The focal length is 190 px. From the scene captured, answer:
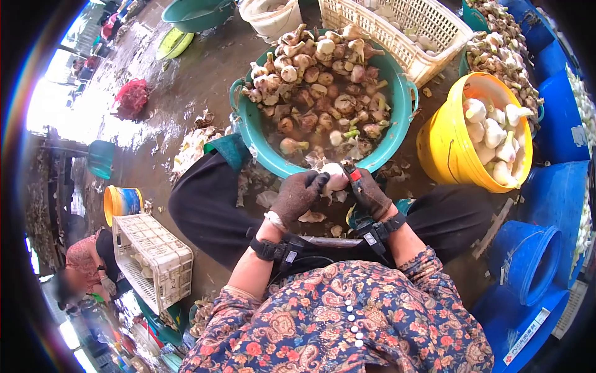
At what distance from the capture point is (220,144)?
523mm

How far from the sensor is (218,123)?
2.561 feet

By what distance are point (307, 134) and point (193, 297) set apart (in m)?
1.172

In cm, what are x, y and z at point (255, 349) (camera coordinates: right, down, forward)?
(-5.8, 15.9, 13.3)

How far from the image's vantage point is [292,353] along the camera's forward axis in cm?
14.1

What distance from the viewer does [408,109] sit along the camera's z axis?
0.481 meters

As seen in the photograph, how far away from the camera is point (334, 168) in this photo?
1.238ft

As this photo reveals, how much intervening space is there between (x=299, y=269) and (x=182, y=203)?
0.299 m

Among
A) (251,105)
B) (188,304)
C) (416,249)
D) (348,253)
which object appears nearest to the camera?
(416,249)

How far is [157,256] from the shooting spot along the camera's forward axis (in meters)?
0.635

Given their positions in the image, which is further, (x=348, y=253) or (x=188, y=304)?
(x=188, y=304)

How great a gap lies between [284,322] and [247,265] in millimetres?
161

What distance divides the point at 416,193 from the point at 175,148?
1.203 meters

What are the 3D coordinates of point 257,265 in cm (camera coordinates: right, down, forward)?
(-10.1, 13.9, 31.6)

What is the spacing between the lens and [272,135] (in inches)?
24.74

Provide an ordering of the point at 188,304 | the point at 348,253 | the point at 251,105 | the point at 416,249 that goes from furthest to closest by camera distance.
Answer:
the point at 188,304 > the point at 251,105 > the point at 348,253 > the point at 416,249

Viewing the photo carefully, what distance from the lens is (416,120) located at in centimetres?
64.1

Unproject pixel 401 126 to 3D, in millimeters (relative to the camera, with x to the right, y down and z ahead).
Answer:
(254, -181, 497)

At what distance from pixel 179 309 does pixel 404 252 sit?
4.158 feet

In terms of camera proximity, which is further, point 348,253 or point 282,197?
point 348,253

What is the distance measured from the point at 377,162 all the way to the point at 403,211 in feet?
0.506

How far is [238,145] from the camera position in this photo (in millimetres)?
606
